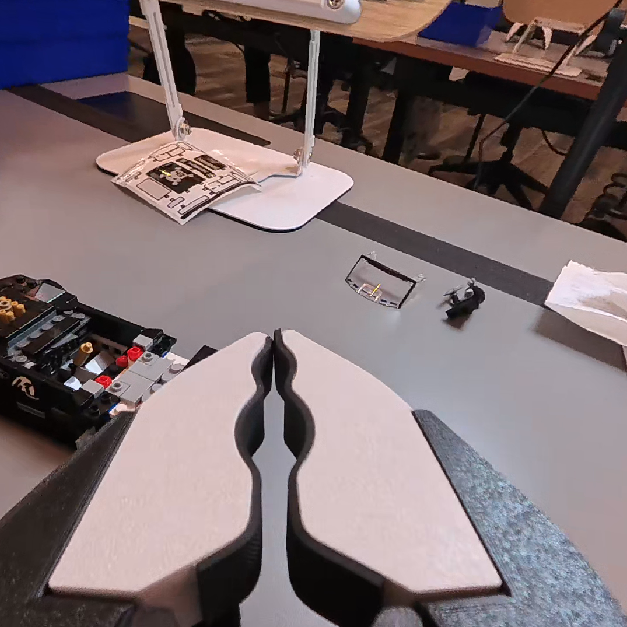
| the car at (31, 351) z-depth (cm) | 21.2 |
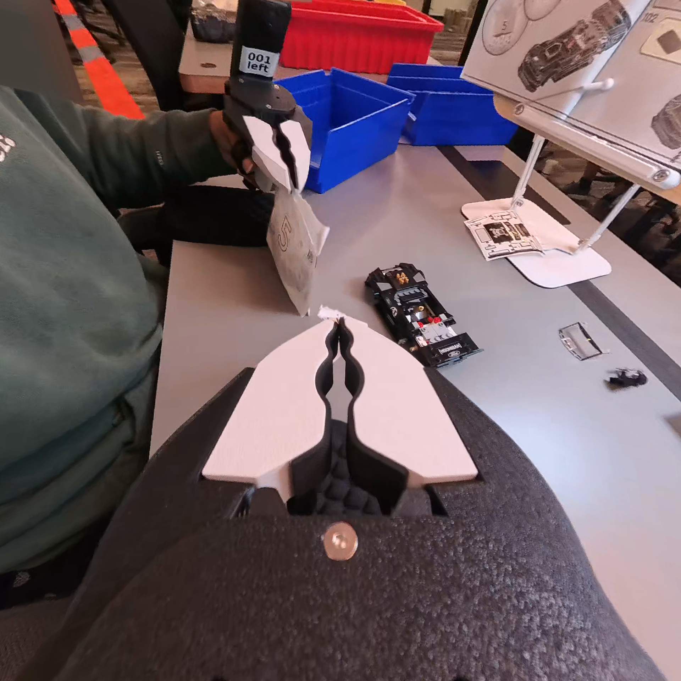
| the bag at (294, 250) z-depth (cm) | 32.3 |
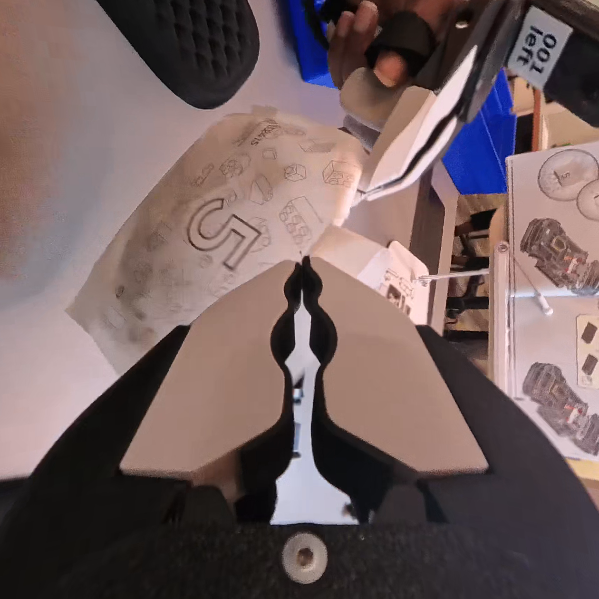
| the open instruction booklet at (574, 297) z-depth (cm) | 44.4 |
